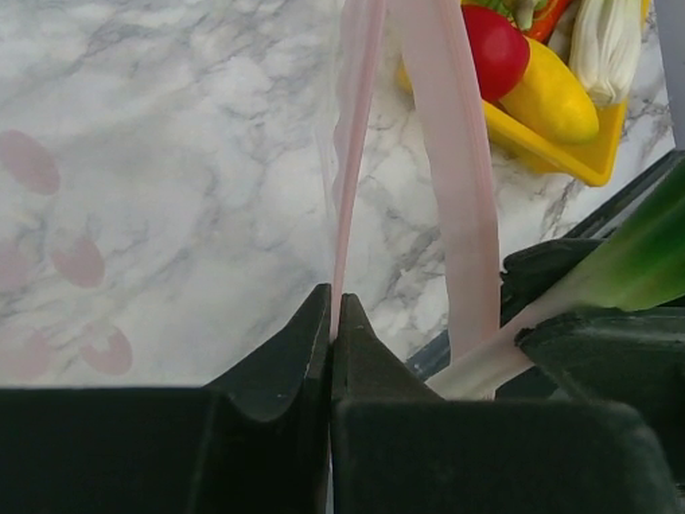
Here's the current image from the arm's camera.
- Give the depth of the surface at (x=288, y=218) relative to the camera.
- 37.9 cm
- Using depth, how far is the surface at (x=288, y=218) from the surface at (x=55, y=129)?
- 15.5 cm
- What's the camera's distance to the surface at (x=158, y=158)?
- 32.5 cm
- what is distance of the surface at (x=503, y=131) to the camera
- 41.1 cm
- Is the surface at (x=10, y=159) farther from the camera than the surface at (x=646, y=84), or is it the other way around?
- the surface at (x=646, y=84)
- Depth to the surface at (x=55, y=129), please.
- 29.2 cm
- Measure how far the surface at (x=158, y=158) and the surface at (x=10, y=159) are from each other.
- 7.8 cm
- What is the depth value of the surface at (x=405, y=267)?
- 44.6 cm
